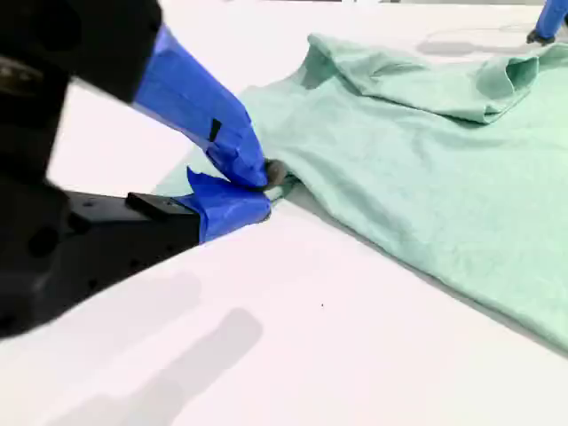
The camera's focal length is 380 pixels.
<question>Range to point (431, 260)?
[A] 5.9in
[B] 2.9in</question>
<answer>A</answer>
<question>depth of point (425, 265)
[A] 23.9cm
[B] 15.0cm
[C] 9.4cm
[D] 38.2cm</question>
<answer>B</answer>
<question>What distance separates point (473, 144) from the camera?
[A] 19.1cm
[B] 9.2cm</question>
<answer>A</answer>
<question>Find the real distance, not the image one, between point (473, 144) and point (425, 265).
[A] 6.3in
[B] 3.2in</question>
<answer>B</answer>
